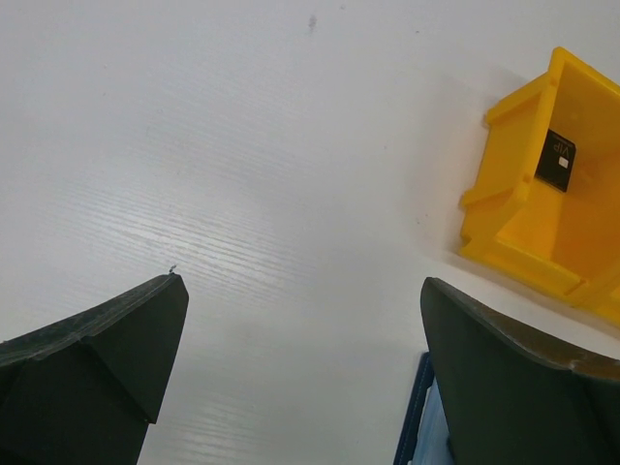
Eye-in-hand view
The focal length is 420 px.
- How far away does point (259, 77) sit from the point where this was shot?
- roughly 341 mm
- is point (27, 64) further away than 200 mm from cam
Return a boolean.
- true
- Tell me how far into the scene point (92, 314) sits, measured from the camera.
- roughly 103 mm
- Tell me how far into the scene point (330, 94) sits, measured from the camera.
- roughly 357 mm
